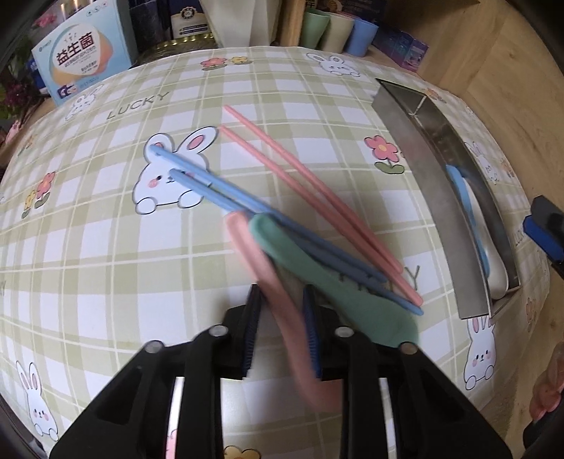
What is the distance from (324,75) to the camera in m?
0.25

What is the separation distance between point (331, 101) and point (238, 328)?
256 millimetres

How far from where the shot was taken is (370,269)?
0.14 m

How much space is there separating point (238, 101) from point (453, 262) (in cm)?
26.9

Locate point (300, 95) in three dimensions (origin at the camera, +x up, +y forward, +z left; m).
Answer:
(0.165, 0.219, -0.024)

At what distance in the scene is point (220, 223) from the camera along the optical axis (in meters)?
0.15

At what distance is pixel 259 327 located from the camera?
124mm

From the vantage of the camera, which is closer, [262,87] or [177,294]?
[177,294]

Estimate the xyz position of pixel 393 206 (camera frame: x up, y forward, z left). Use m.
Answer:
(0.025, 0.170, -0.098)

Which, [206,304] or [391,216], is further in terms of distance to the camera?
[391,216]

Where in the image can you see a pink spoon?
[268,279]

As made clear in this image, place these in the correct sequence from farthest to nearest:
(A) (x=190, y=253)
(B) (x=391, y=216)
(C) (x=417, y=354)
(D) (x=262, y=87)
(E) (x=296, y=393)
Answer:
(D) (x=262, y=87), (B) (x=391, y=216), (A) (x=190, y=253), (E) (x=296, y=393), (C) (x=417, y=354)

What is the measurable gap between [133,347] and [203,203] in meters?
0.12

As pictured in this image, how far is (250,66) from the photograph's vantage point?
24.5cm

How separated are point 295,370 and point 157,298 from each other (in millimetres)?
99

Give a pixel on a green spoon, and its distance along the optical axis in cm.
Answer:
(317, 279), 13.2 cm

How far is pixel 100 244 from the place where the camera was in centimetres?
12.9

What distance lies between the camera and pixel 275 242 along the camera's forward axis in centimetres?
13.7

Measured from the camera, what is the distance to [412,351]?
2.34 inches
